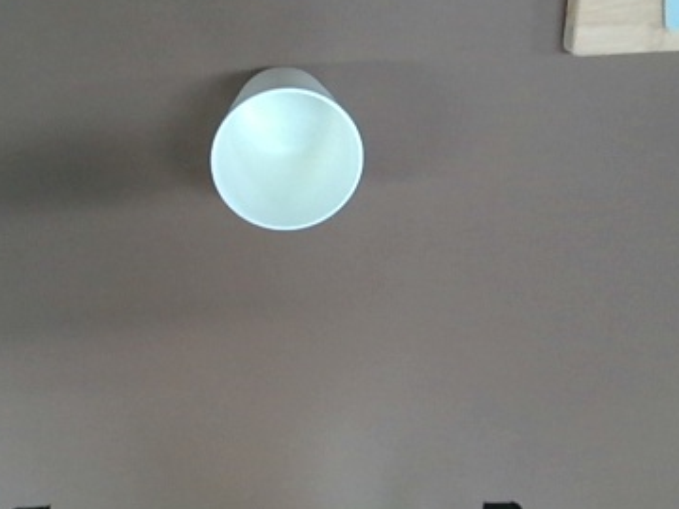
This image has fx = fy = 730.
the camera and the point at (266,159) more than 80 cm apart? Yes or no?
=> No
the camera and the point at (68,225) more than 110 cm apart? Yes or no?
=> No
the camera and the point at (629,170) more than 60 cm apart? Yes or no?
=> No
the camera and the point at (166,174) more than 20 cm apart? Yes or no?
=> Yes
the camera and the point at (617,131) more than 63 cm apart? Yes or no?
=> No
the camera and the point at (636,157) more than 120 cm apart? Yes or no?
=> No
